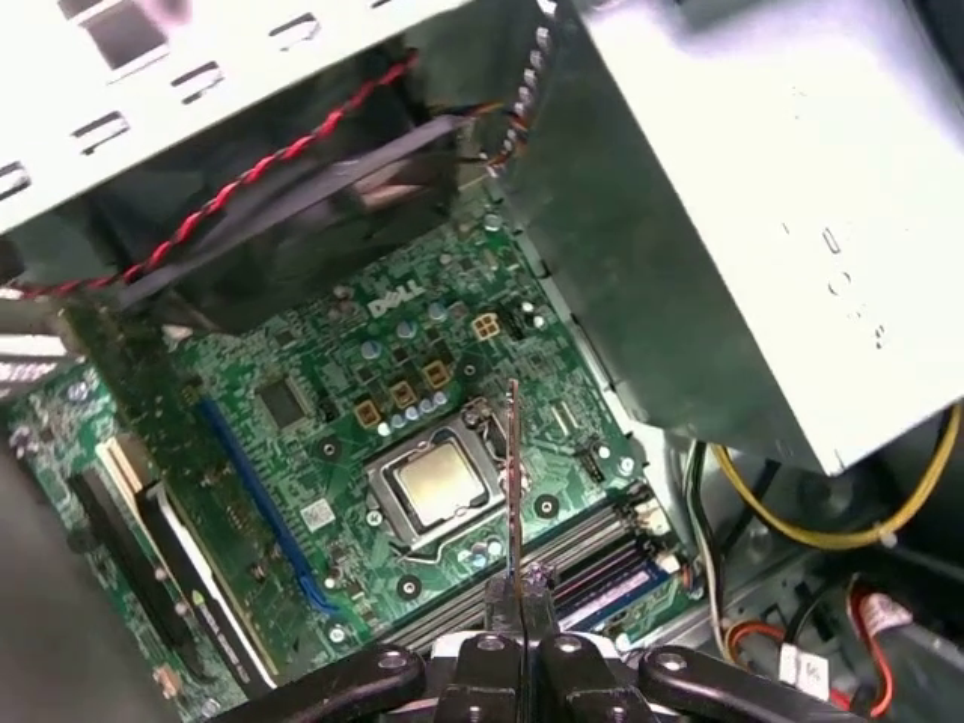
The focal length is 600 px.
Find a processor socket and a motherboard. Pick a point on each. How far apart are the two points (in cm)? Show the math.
Processor socket: at (433, 482), depth ≈ 27.6 cm
Motherboard: at (298, 470), depth ≈ 27.8 cm
Offset in the image plane ≈ 6.3 cm
Depth offset = 27.8 - 27.6 = 0.2 cm
Straight-line distance = sqrt(offset in the image plane^2 + depth offset^2) = sqrt(6.3^2 + 0.2^2) = 6.3 cm
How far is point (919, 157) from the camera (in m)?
0.149
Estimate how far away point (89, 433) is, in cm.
27.0
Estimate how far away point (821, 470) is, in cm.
15.1
